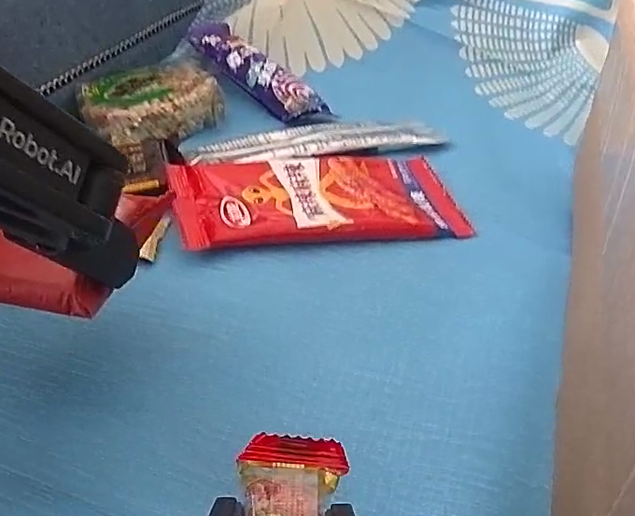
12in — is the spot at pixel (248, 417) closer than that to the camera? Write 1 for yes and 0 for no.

1

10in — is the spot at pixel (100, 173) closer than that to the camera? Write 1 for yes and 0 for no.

1

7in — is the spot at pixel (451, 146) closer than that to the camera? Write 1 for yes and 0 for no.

0

